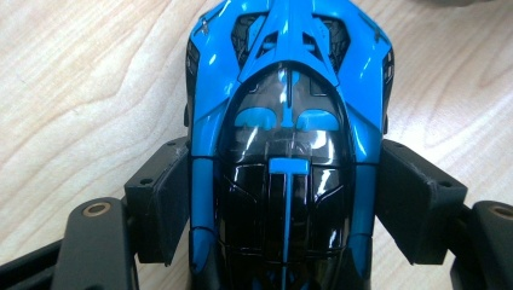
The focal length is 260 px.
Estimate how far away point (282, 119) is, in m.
0.076
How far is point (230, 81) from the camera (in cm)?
7.9
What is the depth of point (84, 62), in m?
0.120
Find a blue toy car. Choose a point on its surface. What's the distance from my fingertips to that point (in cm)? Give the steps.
Where the fingertips would meet: at (278, 162), depth ≈ 11.4 cm
Blue toy car: at (289, 63), depth ≈ 7.8 cm
Forward = object depth - fingertip depth = 7.8 - 11.4 = -3.6 cm
Right of the fingertips ≈ 0.0 cm
Down from the fingertips ≈ -3.2 cm
Total distance = √(forward² + right² + down²) = √((-3.6)² + 0.0² + (-3.2)²) = 4.8 cm
